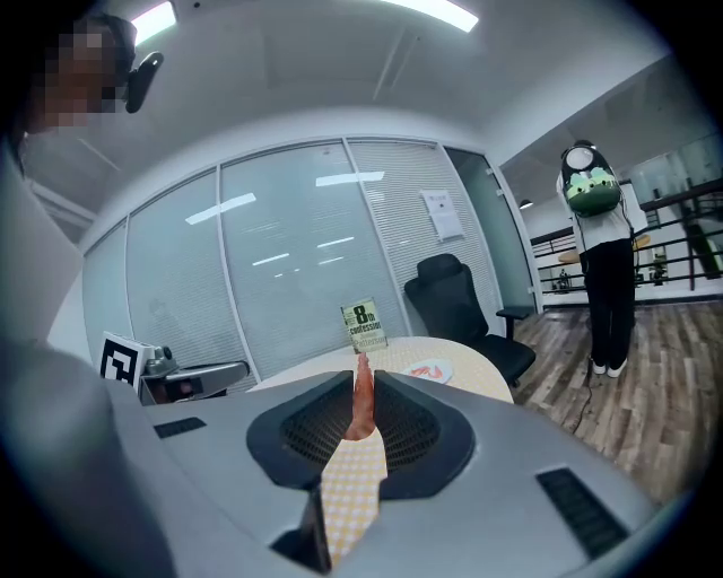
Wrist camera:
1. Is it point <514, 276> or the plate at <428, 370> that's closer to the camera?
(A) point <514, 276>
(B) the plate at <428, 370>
(B)
